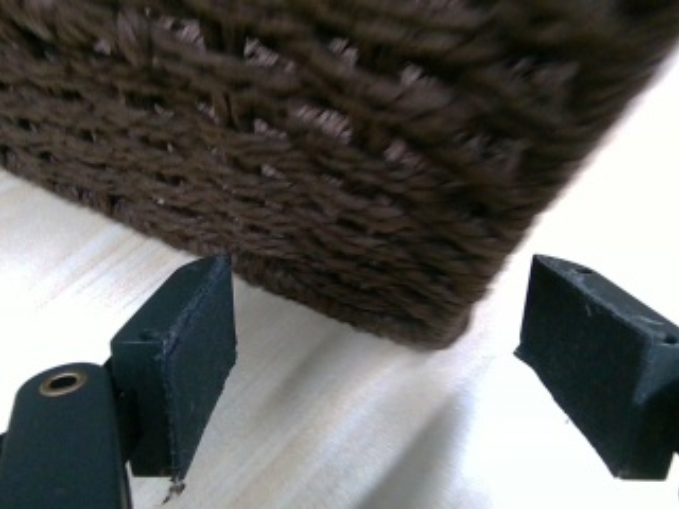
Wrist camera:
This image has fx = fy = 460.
[request] From where this photo was taken, how far away is the surface at (463, 100) (meters)? Number only.
[reply] 0.065
[request] Is the distance from the camera to the surface at (264, 81) greater than the distance to the surface at (268, 325)? Yes or no?
[reply] no
[request] If you measured from the camera, how much farther would the surface at (567, 450) be than the surface at (484, 126) (meters)? Number only.
[reply] 0.055
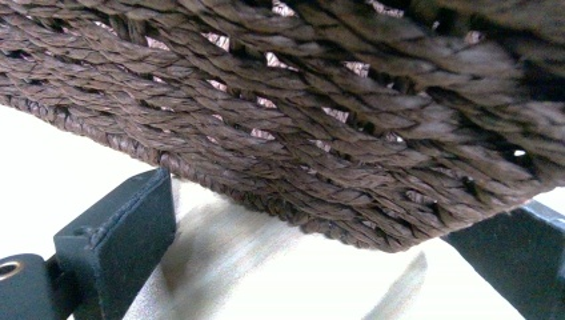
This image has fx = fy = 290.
[request] From where this photo was taken, how far away is the surface at (317, 171) (meters)? Number only.
[reply] 0.069
[request] Is the distance from the camera to the surface at (43, 291) greater than the distance to the surface at (409, 218)? Yes or no?
[reply] no
[request] If you measured from the camera, how much farther would the surface at (299, 292) be than the surface at (295, 122) (meters)? Number only.
[reply] 0.030
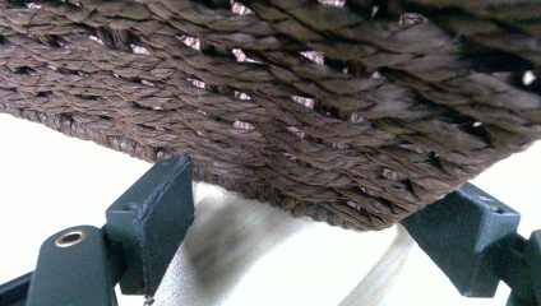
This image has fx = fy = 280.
[request] From where this photo was taken, how far away is the surface at (477, 287) (meters)? Number only.
[reply] 0.062
[request] Is the distance from the camera to the surface at (208, 263) greater than the distance to the surface at (146, 177)? Yes or no?
[reply] yes
